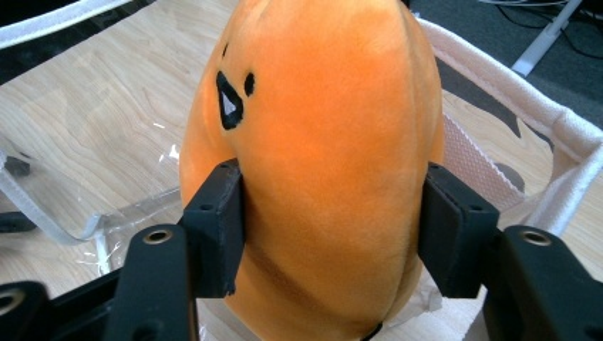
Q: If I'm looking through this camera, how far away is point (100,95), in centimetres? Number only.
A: 38.7
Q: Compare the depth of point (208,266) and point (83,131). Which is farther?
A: point (83,131)
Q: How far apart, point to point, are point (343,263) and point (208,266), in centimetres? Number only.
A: 3.6
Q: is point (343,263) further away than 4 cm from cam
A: Yes
